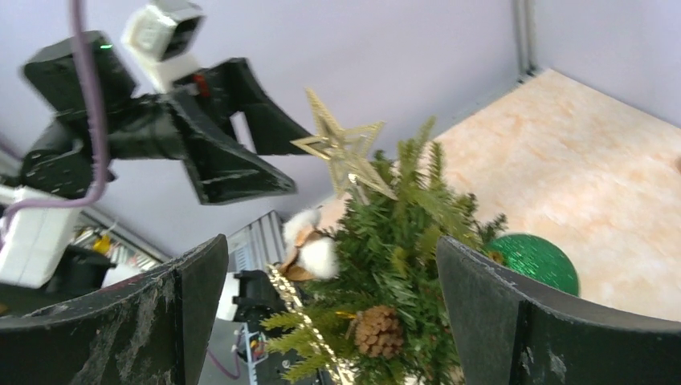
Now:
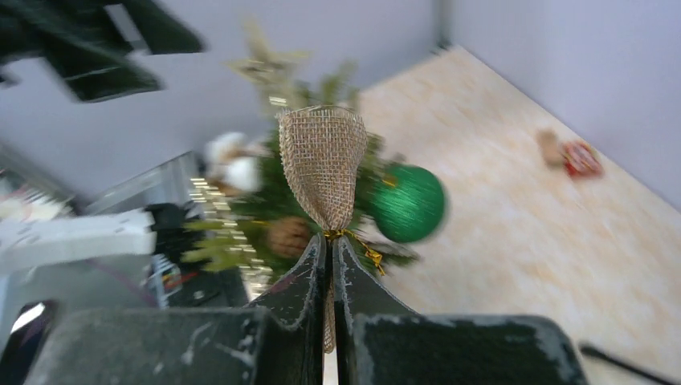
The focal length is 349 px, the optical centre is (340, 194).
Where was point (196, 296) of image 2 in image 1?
[284, 365]
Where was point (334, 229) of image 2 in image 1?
moved
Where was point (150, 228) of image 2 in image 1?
[234, 300]
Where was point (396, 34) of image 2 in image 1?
[473, 68]
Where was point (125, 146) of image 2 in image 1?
[216, 211]
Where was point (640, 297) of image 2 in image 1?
out of view
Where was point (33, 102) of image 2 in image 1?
[141, 180]
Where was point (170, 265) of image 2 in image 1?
[256, 332]
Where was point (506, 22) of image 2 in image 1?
[608, 34]
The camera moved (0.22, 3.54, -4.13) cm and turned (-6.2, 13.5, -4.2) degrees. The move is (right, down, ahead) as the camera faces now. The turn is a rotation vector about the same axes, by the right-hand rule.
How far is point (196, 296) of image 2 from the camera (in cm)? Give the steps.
In image 1: (284, 365)
Lens distortion: small
Corrected for the turn = (284, 365) rotated by (6.2, -13.5, 4.2) degrees = (188, 323)
Shift in y = 323 - 296 = 27 px
Pixels from centre = 323 - 194 = 129 px
Depth = (focal length * move down - pixels from centre * move ahead) / shift = (349 * 3.54 - 129 * (-4.13)) / 27 = (1235.46 - (-532.77)) / 27 = 1768.23 / 27 = 65.5 cm
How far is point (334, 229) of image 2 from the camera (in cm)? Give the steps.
In image 1: it moved, so can't triangulate
Estimated depth: about 13.8 cm
